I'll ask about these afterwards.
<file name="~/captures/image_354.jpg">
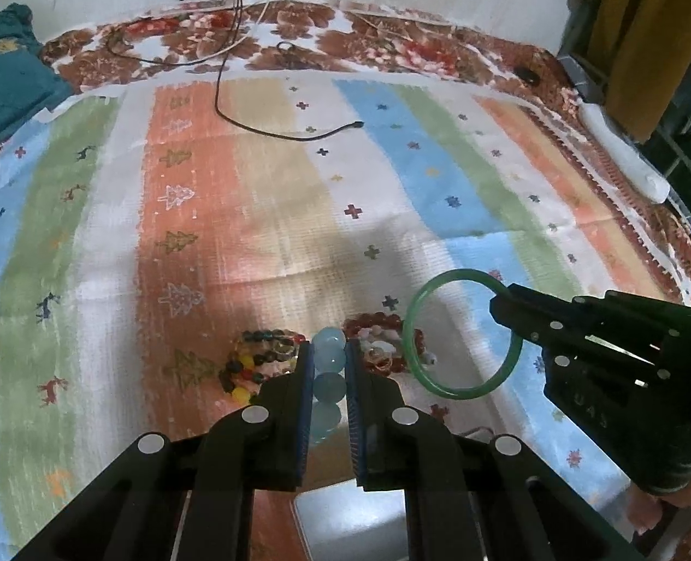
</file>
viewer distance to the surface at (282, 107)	455 millimeters.
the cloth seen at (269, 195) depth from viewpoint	358 millimeters.
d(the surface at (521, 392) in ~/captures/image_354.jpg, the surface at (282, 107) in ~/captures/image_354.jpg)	491 millimeters.
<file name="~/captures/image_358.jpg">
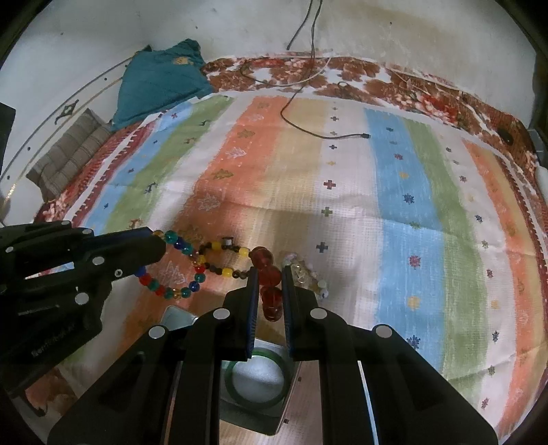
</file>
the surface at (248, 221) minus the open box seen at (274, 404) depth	142 millimeters.
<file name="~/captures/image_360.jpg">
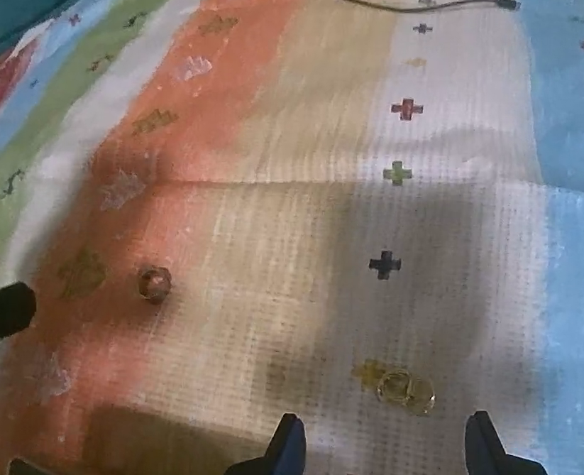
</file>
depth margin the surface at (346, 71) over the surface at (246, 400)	108 millimeters.
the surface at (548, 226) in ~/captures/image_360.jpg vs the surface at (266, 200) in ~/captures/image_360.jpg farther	The surface at (266, 200) in ~/captures/image_360.jpg.
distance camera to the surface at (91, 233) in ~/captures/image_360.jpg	282 millimeters.
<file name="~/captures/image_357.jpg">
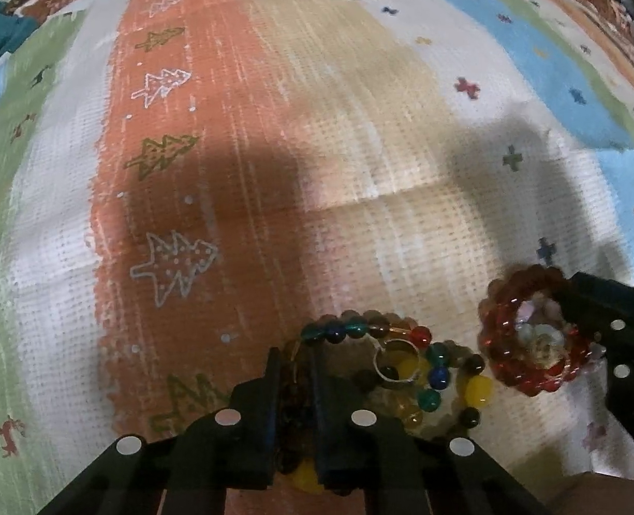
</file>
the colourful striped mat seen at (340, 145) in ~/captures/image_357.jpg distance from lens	154 millimeters.
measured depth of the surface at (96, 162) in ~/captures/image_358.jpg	480 millimeters.
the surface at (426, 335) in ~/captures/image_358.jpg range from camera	189 millimeters.
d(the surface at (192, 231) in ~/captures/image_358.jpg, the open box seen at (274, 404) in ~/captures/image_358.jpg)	265 millimeters.
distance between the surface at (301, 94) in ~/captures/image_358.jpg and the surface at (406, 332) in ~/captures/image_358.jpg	633 millimeters.
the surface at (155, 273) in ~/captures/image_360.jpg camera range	252 millimeters.
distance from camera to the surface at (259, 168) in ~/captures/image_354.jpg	378 millimeters.
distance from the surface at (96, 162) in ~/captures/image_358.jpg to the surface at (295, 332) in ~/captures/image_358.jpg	747 millimeters.
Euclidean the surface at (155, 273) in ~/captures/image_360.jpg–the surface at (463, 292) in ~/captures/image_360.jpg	173 millimeters.
